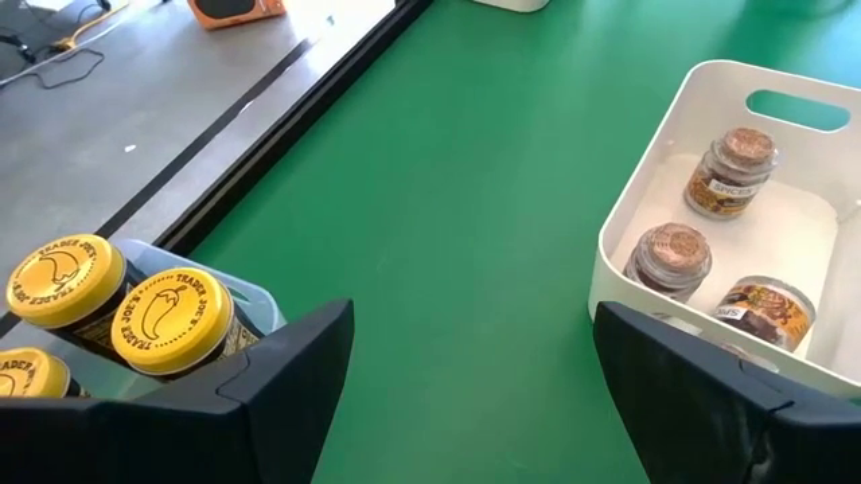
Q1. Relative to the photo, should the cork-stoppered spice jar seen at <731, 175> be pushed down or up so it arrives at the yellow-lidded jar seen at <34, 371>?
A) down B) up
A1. A

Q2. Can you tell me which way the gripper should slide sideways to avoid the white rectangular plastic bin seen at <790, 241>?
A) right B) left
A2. B

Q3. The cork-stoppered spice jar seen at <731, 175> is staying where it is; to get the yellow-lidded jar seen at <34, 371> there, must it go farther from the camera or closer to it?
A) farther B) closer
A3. A

